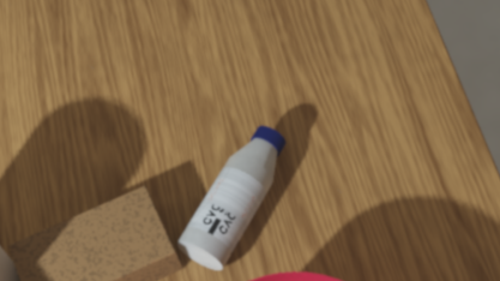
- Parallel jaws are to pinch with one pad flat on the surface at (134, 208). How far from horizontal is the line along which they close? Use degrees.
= 90
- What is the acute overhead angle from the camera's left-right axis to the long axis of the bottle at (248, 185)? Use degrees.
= 61
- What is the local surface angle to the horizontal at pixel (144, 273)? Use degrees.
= 89
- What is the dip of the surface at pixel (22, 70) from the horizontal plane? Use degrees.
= 0
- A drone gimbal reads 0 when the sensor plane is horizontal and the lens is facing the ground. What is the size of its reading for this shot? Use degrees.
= 31
